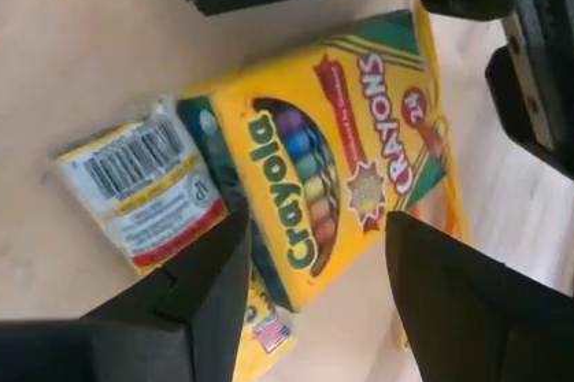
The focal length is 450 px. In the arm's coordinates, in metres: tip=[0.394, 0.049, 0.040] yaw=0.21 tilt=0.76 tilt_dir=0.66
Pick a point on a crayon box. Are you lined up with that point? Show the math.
Crayon box: pixel (328, 163)
Going straight down, the gripper lands at: (266, 213)
Offset right in the picture ≈ 0.023 m
Offset up in the picture ≈ 0.013 m
Picture right, in the arm's axes = (cos(yaw), sin(yaw)) = (cos(0.21), sin(0.21)) = (0.978, 0.208)
Picture up, in the arm's axes = (-sin(yaw), cos(yaw)) = (-0.208, 0.978)
Move = offset right * picture right + offset up * picture up = 0.023 * (0.978, 0.208) + 0.013 * (-0.208, 0.978) = (0.020, 0.017) m
Goal = tip + move = (0.394, 0.049) + (0.020, 0.017) = (0.414, 0.066) m
Length of the move = sqrt(0.020^2 + 0.017^2) = 0.026 m
Lined up (within 0.02 m)? 0.026 >= 0.02, so no
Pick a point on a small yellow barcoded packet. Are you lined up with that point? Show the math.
Small yellow barcoded packet: pixel (141, 193)
Going straight down, the gripper lands at: (266, 213)
Offset right in the picture ≈ -0.029 m
Offset up in the picture ≈ 0.006 m
Picture right, in the arm's axes = (cos(yaw), sin(yaw)) = (cos(0.21), sin(0.21)) = (0.978, 0.208)
Picture up, in the arm's axes = (-sin(yaw), cos(yaw)) = (-0.208, 0.978)
Move = offset right * picture right + offset up * picture up = -0.029 * (0.978, 0.208) + 0.006 * (-0.208, 0.978) = (-0.030, 0.000) m
Goal = tip + move = (0.394, 0.049) + (-0.030, 0.000) = (0.364, 0.049) m
Length of the move = sqrt((-0.030)^2 + 0.000^2) = 0.030 m
Lined up (within 0.02 m)? 0.030 >= 0.02, so no
